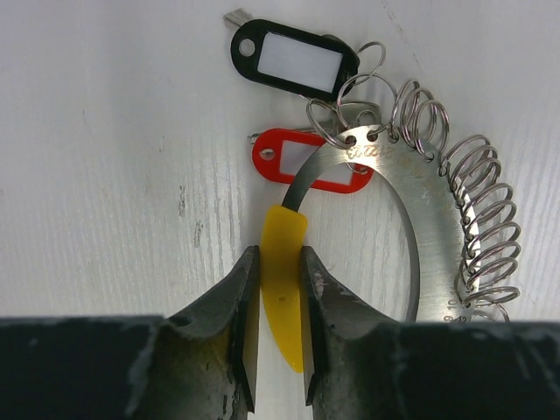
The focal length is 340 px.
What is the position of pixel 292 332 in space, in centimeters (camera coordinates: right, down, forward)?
(0.3, 5.2, 14.4)

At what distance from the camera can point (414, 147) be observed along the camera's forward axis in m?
0.130

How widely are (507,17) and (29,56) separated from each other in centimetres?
17.9

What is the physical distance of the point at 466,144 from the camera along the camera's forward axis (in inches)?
5.32

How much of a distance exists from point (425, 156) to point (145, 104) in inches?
4.35

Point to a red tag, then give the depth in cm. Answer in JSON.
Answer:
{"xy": [293, 159], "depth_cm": 13.7}

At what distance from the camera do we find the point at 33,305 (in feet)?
0.509

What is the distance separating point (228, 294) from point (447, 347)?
0.068 meters

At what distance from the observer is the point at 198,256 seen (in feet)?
0.487

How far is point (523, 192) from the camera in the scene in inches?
5.50

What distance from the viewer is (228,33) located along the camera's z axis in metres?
0.126

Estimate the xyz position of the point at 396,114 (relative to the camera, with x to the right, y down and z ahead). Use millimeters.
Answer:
(43, -36, 130)

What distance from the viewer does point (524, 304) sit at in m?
0.153

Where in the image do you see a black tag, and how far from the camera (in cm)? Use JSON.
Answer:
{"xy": [294, 59], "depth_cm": 12.8}

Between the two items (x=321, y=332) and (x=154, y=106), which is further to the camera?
(x=154, y=106)

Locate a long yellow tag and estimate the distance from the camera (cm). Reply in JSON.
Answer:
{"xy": [282, 290], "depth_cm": 13.8}

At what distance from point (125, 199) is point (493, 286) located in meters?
0.163

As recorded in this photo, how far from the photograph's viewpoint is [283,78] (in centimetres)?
13.0

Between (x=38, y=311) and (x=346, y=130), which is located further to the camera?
(x=38, y=311)

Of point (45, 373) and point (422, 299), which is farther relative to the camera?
point (422, 299)
